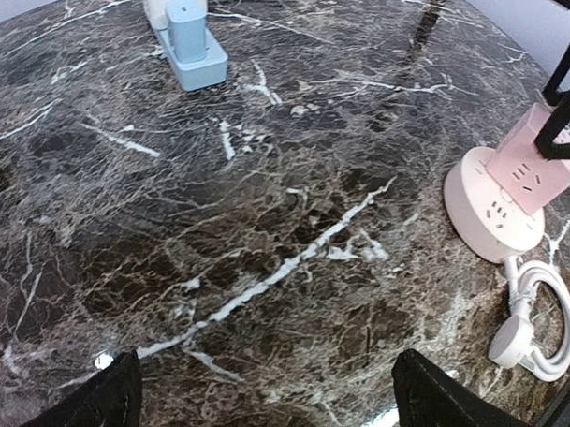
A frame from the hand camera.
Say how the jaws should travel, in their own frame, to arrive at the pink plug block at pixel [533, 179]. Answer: 8.0 inches right; 1.1 inches up; 4.6 inches forward
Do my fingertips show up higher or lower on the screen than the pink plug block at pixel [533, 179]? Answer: lower
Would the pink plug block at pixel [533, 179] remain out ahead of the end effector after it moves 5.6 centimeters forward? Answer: yes
